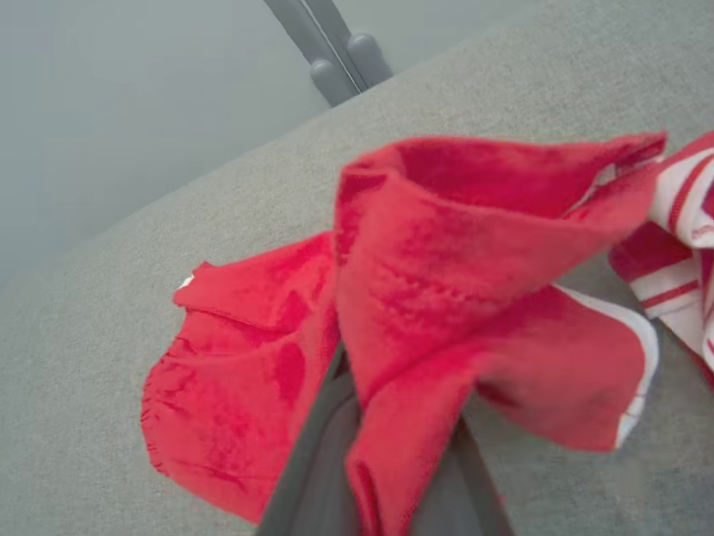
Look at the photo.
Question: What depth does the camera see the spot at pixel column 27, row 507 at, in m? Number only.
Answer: 0.317

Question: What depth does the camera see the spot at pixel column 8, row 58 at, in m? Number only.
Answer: 0.561

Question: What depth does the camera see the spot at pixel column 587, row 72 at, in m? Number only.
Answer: 0.254

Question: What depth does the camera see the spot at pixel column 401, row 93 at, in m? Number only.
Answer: 0.329

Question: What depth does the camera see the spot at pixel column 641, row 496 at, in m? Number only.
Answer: 0.158

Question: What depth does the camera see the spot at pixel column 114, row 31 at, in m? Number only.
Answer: 0.551

